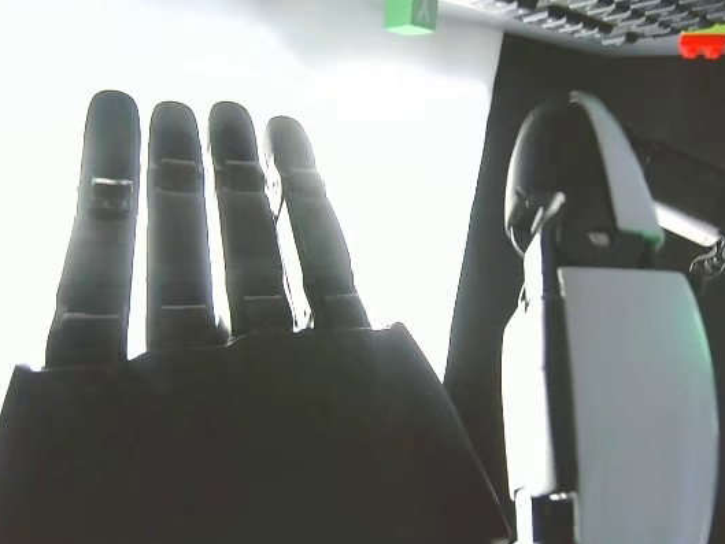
<question>how far behind the surface at (134, 30), depth-wise, is the surface at (378, 89)? (Unit: inches)</question>
<answer>The surface at (378, 89) is 5.3 inches farther back.</answer>
<question>Estimate how far from the lens the surface at (202, 41) is. (Unit: inches)</question>
<answer>13.8 inches from the camera.</answer>
<question>For this image, determine the depth of the surface at (26, 113). (Unit: inches)</question>
<answer>Roughly 12.0 inches from the viewpoint.</answer>
